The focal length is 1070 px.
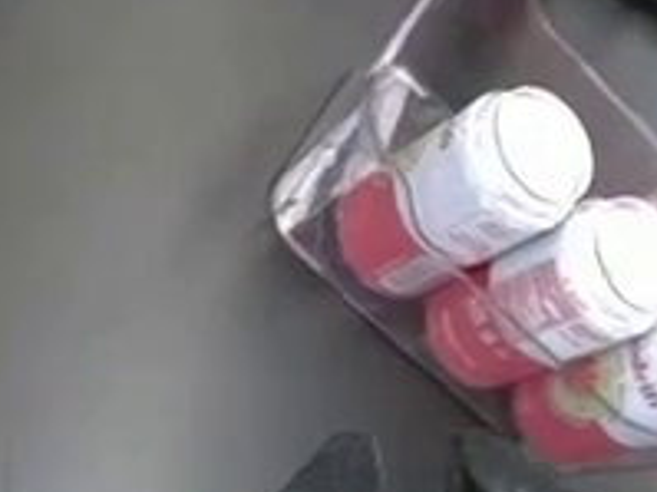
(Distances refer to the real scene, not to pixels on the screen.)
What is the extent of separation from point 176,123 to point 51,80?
0.208 ft

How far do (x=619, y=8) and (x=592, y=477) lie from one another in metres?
0.339

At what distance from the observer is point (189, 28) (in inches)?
21.57

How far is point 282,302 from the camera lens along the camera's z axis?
0.523m

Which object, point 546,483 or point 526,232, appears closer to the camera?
point 546,483

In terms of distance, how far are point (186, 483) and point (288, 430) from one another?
0.195 ft

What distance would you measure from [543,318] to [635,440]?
84mm

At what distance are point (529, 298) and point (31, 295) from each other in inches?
8.62

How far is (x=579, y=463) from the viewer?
0.561 meters

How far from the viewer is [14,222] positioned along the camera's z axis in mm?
459

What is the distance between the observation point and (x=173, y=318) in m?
0.486

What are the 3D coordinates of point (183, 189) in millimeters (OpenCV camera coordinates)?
(-69, -26, 513)

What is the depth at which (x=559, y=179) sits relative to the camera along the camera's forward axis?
46.5 centimetres

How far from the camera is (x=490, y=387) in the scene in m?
0.556

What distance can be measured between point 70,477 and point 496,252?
0.689 feet

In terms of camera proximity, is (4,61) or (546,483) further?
(4,61)

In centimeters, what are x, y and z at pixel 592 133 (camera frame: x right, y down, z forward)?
(14.5, -6.1, 60.2)

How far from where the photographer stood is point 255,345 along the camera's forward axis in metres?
0.506

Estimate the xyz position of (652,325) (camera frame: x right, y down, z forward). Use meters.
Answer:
(0.145, 0.036, 0.490)

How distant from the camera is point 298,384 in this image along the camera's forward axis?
20.17 inches

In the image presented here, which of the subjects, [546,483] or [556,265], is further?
[556,265]
